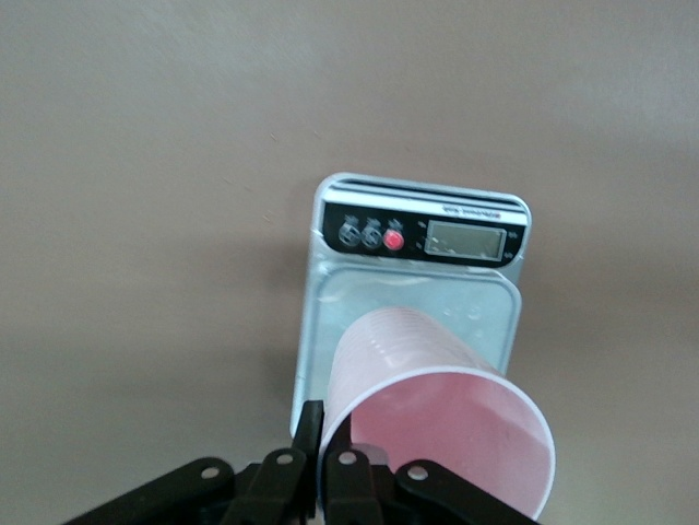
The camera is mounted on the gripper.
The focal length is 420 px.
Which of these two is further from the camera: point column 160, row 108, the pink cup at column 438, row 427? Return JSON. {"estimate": "point column 160, row 108"}
